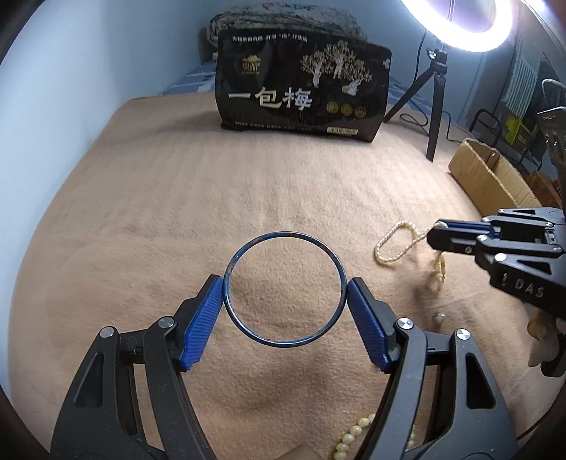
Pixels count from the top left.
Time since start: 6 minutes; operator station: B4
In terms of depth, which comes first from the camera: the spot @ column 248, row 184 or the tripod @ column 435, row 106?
The spot @ column 248, row 184.
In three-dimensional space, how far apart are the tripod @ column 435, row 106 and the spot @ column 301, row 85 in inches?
9.2 inches.
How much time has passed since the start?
6 minutes
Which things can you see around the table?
Black printed bag or box, ring light, tripod, thin dark hoop, beaded strings, brown container, grippers
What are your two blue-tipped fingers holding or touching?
A thin dark hoop
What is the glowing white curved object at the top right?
It is a ring light.
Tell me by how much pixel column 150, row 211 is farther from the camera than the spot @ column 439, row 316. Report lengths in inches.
1.9 inches.
